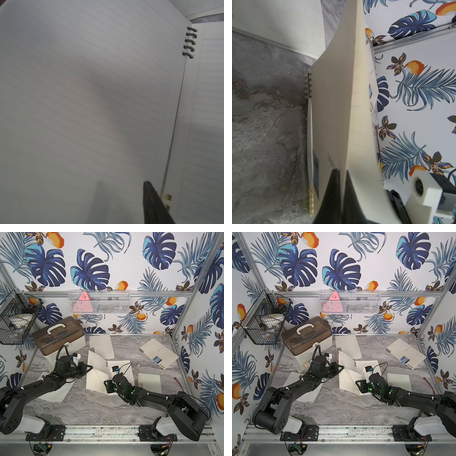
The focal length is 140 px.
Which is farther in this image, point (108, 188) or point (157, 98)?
point (157, 98)

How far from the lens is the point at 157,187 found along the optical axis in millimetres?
155

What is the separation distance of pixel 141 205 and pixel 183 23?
232 millimetres

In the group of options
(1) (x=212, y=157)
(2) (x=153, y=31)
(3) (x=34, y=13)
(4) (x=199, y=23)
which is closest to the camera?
(3) (x=34, y=13)

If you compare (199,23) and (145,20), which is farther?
(199,23)

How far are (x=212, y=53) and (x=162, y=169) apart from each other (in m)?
0.157

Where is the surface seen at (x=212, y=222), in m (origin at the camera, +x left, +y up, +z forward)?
(-0.097, -0.099, 0.128)

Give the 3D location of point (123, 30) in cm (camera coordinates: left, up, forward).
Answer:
(-1.3, 7.7, 14.1)

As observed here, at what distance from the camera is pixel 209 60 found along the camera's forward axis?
176 millimetres

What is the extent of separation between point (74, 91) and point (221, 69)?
0.178 meters

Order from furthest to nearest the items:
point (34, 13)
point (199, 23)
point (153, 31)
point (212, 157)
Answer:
point (199, 23) > point (153, 31) > point (212, 157) > point (34, 13)

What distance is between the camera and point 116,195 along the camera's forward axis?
13.3cm

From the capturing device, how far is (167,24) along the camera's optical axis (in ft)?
0.594

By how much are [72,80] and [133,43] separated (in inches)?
2.98

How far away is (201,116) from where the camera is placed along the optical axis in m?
0.159

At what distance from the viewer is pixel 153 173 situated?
154mm

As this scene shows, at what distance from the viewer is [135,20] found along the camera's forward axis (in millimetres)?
150

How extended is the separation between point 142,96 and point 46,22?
4.09 inches

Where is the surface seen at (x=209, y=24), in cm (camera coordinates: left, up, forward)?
(-14.4, 12.0, 19.4)

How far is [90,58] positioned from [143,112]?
0.244 ft

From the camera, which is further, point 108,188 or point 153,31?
point 153,31

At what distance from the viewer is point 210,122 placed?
0.153 meters

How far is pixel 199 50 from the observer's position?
18.7 centimetres
